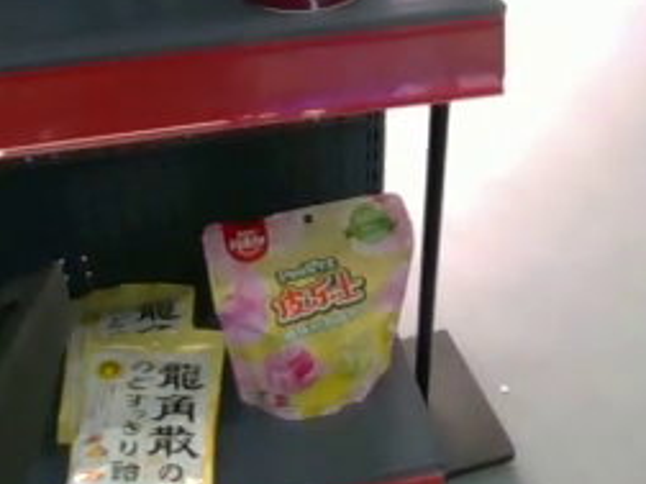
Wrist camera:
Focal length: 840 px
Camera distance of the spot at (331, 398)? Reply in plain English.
The spot at (331, 398) appears at a camera distance of 77.3 cm.
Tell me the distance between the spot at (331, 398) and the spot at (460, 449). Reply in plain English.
The vector from the spot at (331, 398) to the spot at (460, 449) has a length of 66.5 cm.
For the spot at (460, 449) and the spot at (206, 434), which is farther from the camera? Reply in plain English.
Of the spot at (460, 449) and the spot at (206, 434), the one with the larger depth is the spot at (460, 449).
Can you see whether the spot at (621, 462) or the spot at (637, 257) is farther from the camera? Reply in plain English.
When the spot at (621, 462) and the spot at (637, 257) are compared by camera distance, the farther is the spot at (637, 257).
